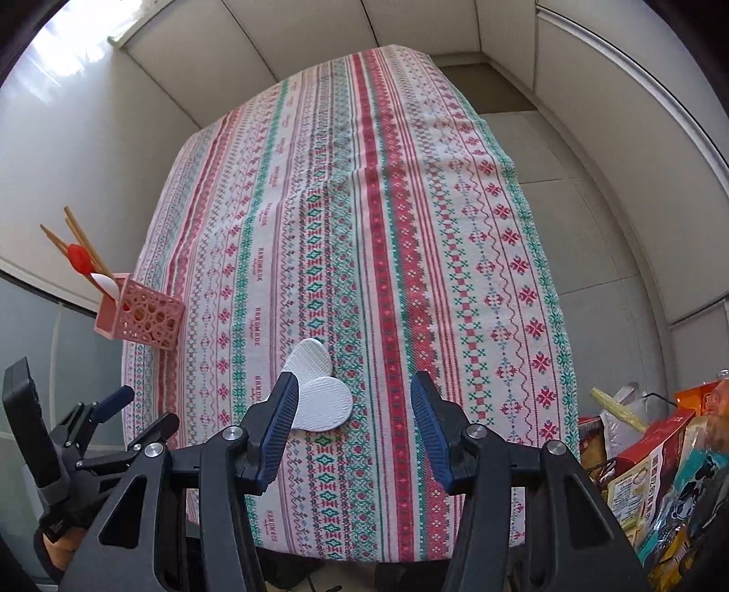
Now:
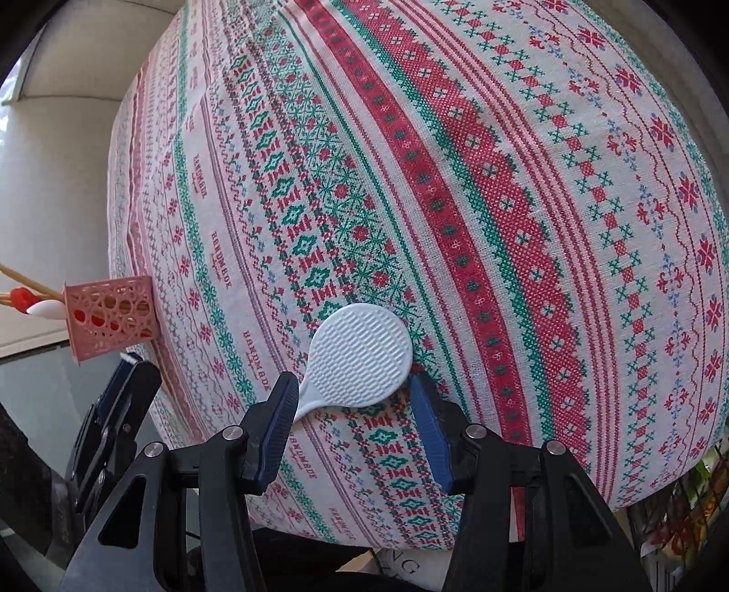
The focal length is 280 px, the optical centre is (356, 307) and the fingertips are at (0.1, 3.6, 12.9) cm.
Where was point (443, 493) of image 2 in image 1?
[351, 507]
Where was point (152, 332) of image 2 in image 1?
[169, 345]
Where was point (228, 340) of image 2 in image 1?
[240, 376]
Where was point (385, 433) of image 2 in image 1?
[326, 458]
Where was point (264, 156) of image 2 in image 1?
[309, 280]
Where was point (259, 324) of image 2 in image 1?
[270, 374]
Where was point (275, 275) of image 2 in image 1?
[292, 351]
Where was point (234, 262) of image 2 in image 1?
[267, 332]
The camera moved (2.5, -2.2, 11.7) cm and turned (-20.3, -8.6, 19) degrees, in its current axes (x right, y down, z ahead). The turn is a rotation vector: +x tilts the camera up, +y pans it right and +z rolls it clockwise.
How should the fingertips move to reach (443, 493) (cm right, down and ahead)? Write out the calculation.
Same point in image 1: (351, 507)
Lens distortion: too large to triangulate
Depth ≈ 12.9 cm
Right of the camera ≈ 5.0 cm
Down from the camera ≈ 10.7 cm
Offset = (right, down, depth) − fingertips = (5.0, 10.7, 12.9) − (0.1, 3.6, 12.9) = (4.9, 7.1, 0.0) cm
Between the fingers? no
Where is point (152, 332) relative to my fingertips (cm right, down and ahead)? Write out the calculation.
Same point in image 1: (169, 345)
Lens distortion: too large to triangulate
Depth ≈ 23.4 cm
Right of the camera ≈ -21.2 cm
Down from the camera ≈ 2.6 cm
Offset = (right, down, depth) − fingertips = (-21.2, 2.6, 23.4) − (0.1, 3.6, 12.9) = (-21.3, -1.0, 10.5) cm
Between the fingers? no
